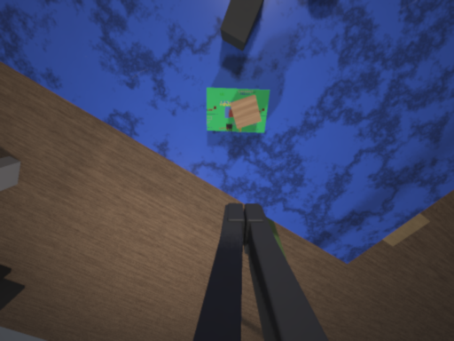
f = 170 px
In gripper-forward terms, how far away is the block at (x=239, y=21) from the tips? Roughly is fine. Reply in plain English. Looking down the gripper's axis, the fingertips are behind the block at (x=239, y=21) by 20 centimeters.
to reach the cube at (x=246, y=111) the gripper should move how much each direction in its frame
Roughly is fine. Reply in plain English. The move that takes the tool tip to the cube at (x=246, y=111), in its own frame, is 1 centimeter right, 6 centimeters up and 16 centimeters forward.
Left or right of the claw is the box at (x=223, y=111)? Reply in plain English. Relative to my fingers, the box at (x=223, y=111) is on my left.
Give me the fingertip distance to the spot at pixel (x=102, y=84). Roughly is fine. Reply in plain English. From the end effector fingertips to the spot at pixel (x=102, y=84) it is 36 centimeters.
For the gripper to line up with the block at (x=239, y=21), what vertical move in the gripper's frame is needed? Roughly is fine. Reply in plain English. Relative to where the jaws point in the wrist view, the block at (x=239, y=21) is 17 centimeters up.
